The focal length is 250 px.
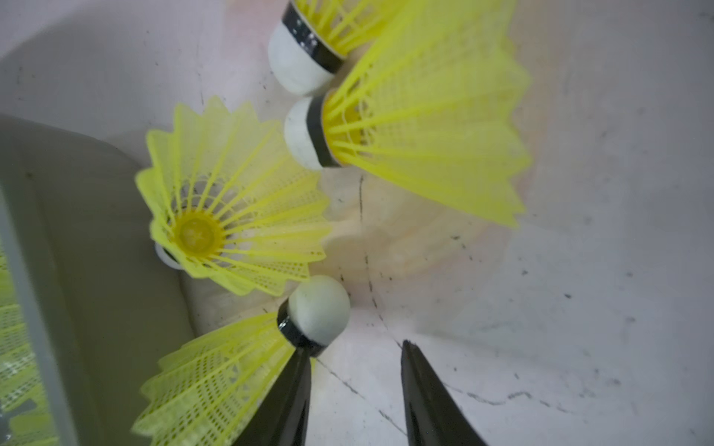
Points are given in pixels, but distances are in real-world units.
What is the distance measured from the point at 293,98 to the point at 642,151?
0.128 meters

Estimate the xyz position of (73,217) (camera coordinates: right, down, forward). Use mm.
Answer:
(-101, 0, 90)

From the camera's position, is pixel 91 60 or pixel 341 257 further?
pixel 91 60

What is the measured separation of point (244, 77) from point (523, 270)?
14.2cm

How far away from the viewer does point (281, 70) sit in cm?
9.0

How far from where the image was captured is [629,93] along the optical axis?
80 mm

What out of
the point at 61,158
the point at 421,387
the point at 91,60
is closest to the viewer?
the point at 421,387

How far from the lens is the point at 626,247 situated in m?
0.084

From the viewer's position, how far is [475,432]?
0.190 feet

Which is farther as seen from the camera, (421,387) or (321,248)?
(321,248)

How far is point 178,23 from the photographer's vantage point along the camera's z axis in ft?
0.411

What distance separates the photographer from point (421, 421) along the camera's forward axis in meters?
0.072

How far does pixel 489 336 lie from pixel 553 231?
4.4 centimetres

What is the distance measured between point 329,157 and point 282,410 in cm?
7.0

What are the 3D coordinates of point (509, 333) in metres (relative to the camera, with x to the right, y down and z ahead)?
(0.061, 0.042, 0.097)

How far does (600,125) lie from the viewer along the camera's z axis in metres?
0.083

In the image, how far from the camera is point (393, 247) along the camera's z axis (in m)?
0.107

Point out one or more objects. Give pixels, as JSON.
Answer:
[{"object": "shuttlecock", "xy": [216, 369]}]
